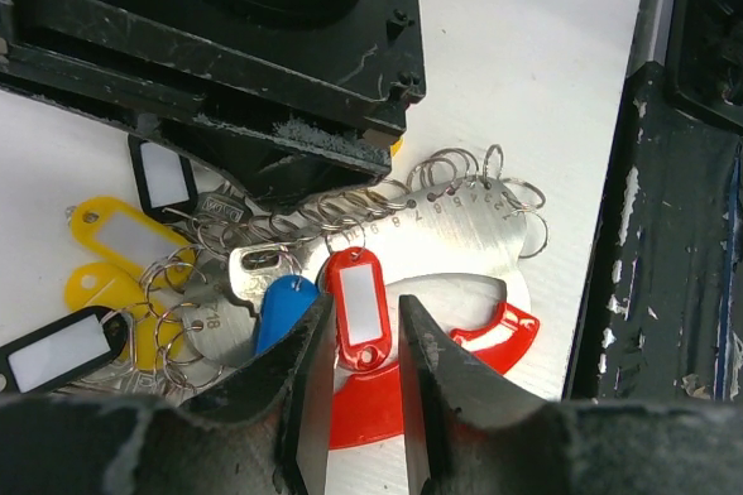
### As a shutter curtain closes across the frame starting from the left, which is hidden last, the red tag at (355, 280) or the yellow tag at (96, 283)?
The red tag

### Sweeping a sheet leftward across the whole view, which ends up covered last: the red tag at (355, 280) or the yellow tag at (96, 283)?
The yellow tag

